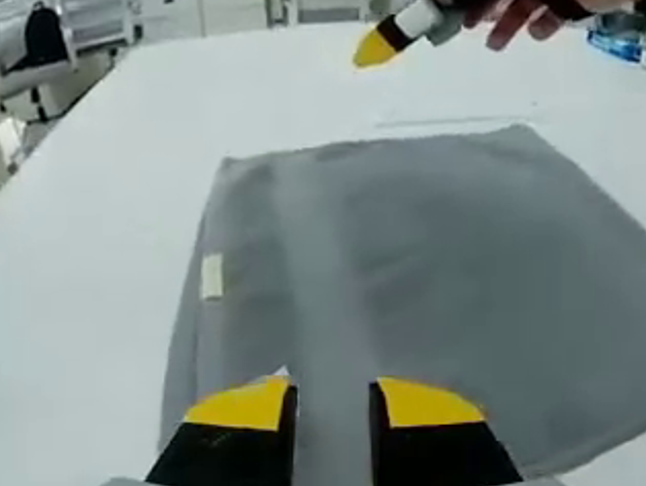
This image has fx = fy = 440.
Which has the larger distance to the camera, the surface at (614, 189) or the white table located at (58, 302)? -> The surface at (614, 189)
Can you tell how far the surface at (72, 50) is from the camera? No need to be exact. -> Roughly 1969 millimeters
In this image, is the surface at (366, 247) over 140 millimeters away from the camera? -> Yes
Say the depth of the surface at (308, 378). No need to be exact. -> Roughly 242 millimeters
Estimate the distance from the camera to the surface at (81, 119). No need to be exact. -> Roughly 580 millimeters
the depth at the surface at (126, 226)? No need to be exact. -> Roughly 361 millimeters
